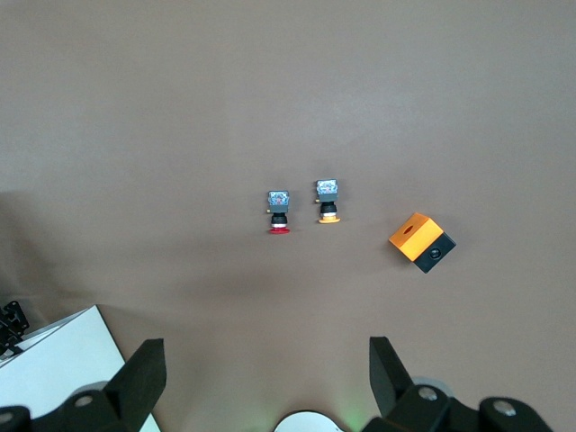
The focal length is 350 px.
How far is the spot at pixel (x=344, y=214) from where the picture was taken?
25.5 inches
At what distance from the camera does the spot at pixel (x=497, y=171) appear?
24.7 inches
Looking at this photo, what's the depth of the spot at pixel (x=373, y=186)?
25.2 inches
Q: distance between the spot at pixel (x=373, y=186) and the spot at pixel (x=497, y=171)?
8.9 inches
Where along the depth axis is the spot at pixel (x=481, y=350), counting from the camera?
26.7 inches
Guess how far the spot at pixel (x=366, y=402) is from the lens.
27.6 inches
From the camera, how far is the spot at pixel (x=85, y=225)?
26.3 inches
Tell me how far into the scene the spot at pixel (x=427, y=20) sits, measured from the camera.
23.4 inches
